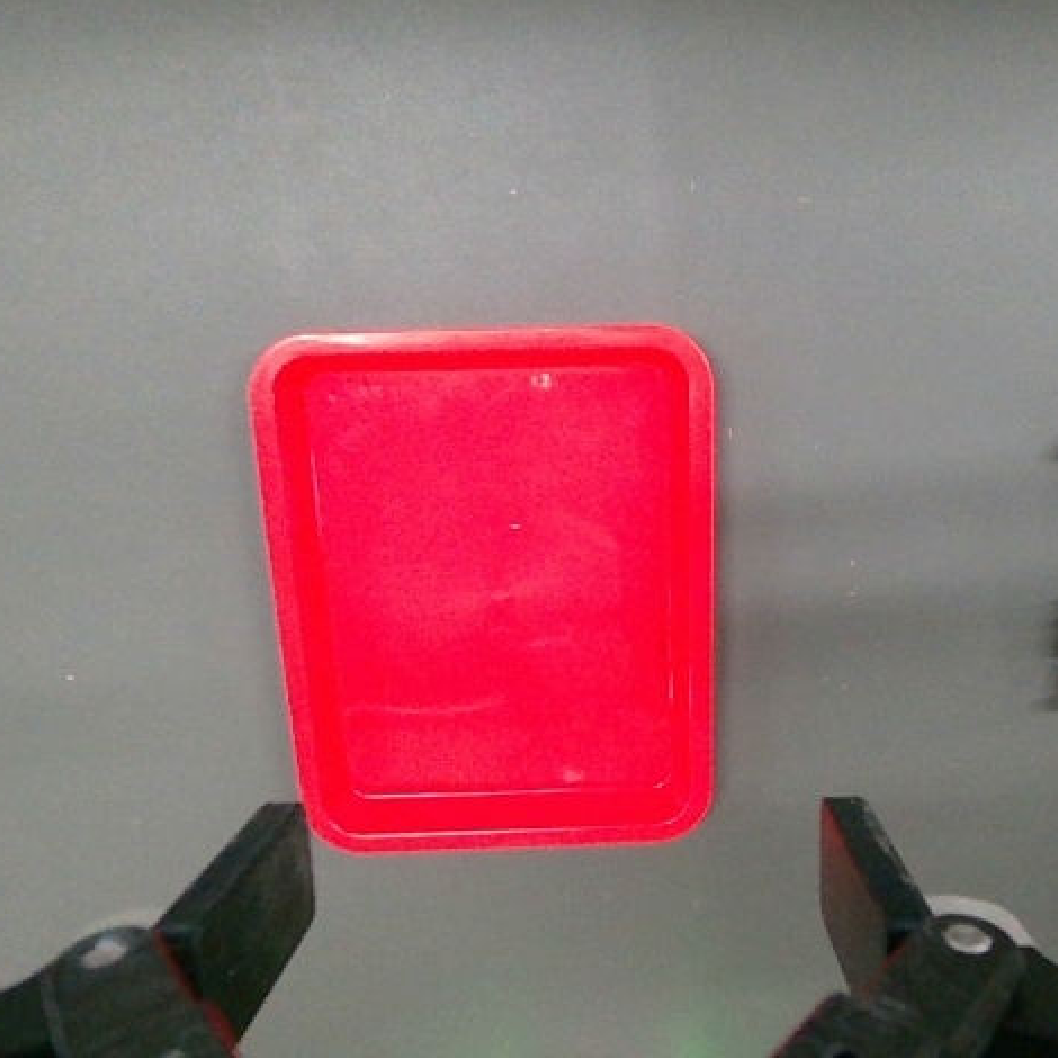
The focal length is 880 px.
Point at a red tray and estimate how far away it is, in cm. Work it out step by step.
Pixel: (489, 496)
Opposite edges: (479, 332), (495, 845)
Span in pixels = √((495 − 479)² + (845 − 332)²) = 513 px
Physical span ≈ 33.4 cm
Depth = focal length × physical span / span in pixels = 880 × 33.4 / 513 = 57.3 cm
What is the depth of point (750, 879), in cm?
61.5
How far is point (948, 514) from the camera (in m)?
0.556
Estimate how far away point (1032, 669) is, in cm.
58.4
